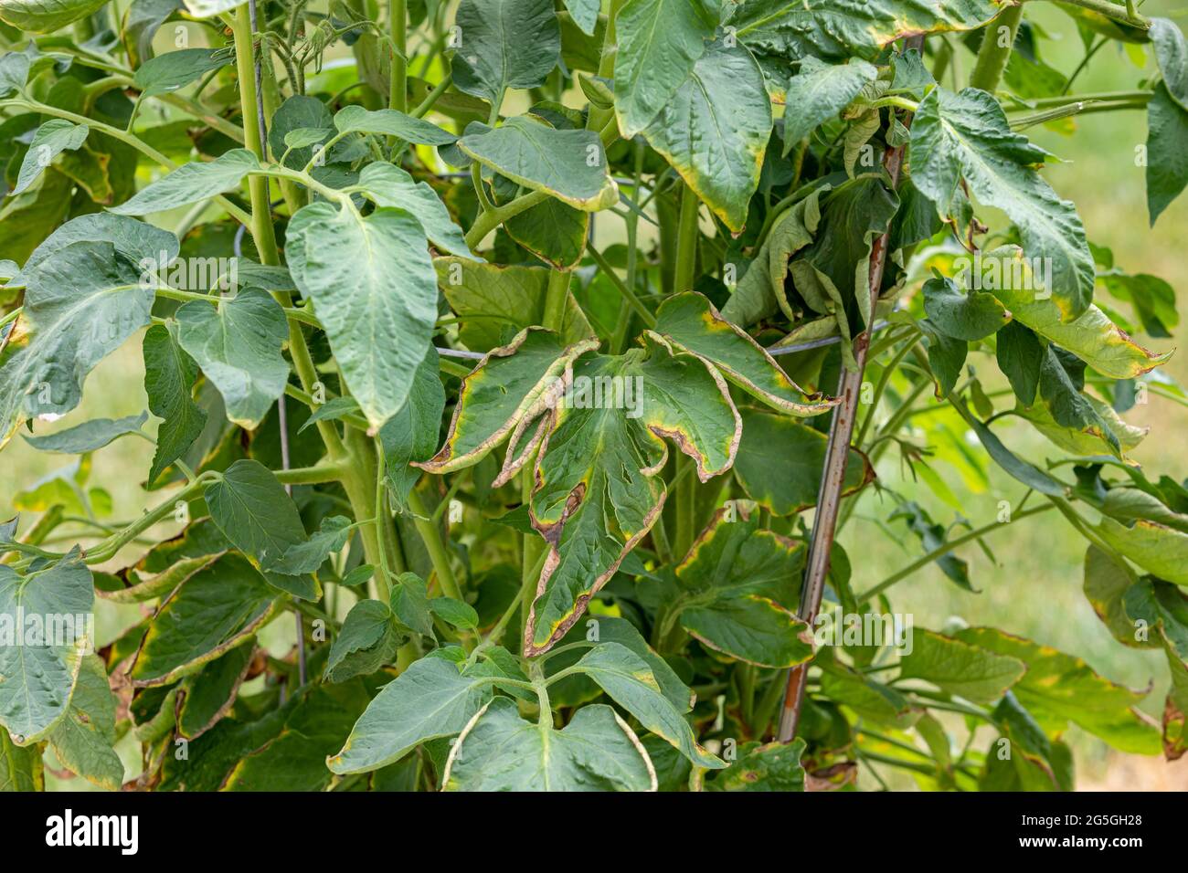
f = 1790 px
- How long is the green leaf at <618, 470> at its longest point? In cm, please.
- Approximately 14.8 centimeters
- What's the distance from my viewpoint to the green leaf at <618, 470>? In cm, please.
- Approximately 79.4 centimeters
